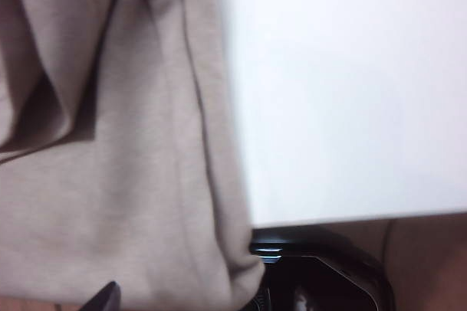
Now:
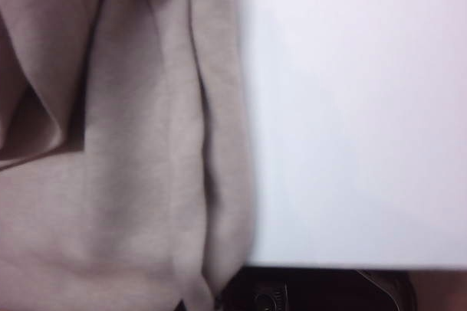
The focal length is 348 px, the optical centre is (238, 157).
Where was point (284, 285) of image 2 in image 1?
[267, 288]
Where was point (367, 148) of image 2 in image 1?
[330, 126]
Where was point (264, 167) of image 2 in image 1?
[245, 147]
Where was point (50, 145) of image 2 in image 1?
[57, 136]
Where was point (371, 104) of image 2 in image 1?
[331, 91]
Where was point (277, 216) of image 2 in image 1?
[258, 189]
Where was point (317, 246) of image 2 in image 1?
[291, 212]
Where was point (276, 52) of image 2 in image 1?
[253, 50]
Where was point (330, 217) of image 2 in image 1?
[301, 187]
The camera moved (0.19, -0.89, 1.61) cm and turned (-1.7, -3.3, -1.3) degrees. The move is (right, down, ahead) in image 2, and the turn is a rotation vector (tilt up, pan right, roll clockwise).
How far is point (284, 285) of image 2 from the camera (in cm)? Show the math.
Match in image 1: (267, 288)
Lens distortion: small
Without the rotation = (267, 288) rotated by (1.7, 3.3, 1.3) degrees = (284, 278)
Parallax in y = 278 − 285 = -7 px, too small to triangulate
Depth ≈ 77.0 cm
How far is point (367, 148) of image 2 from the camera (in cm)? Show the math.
Match in image 1: (330, 126)
Lens distortion: small
Without the rotation = (330, 126) rotated by (1.7, 3.3, 1.3) degrees = (353, 117)
Parallax in y = 117 − 148 = -31 px
Pixels from centre = 117 − 157 = -40 px
Depth = (focal length × move down − pixels from centre × move ahead) ÷ parallax = (348 × (-0.89) − (-40) × 1.61) ÷ (-31) = (-309.72 − (-64.4)) ÷ (-31) = -245.32 ÷ (-31) = 7.9 cm
